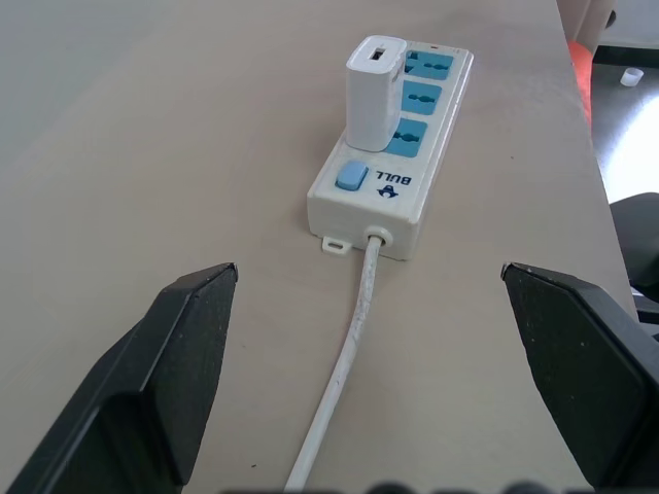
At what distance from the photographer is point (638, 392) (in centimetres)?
6.3

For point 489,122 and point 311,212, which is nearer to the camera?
point 311,212

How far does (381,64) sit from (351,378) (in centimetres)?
14.1

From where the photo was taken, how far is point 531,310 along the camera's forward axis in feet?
0.296

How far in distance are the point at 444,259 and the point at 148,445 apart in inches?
6.87

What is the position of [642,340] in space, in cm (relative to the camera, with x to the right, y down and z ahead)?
(4.9, 1.4, 6.3)

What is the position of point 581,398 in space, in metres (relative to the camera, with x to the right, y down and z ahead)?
(0.044, 0.026, 0.070)

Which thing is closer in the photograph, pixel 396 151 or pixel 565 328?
pixel 565 328

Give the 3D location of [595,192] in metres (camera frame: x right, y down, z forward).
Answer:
(0.157, -0.033, 0.238)

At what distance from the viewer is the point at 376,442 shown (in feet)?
0.516

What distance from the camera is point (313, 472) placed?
5.89 inches

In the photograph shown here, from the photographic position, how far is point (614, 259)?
20.9 centimetres

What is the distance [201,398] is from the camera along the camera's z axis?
0.077 m

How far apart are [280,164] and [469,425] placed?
0.576 ft

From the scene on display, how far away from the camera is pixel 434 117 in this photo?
0.752 ft

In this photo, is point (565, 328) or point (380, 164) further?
point (380, 164)

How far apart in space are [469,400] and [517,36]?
1.088 ft

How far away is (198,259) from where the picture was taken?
210 millimetres

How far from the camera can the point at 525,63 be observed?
328mm

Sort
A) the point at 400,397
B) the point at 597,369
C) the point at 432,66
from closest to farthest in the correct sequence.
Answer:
the point at 597,369 → the point at 400,397 → the point at 432,66

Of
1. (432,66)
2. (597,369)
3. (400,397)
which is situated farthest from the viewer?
(432,66)

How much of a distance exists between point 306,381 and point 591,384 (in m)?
0.121
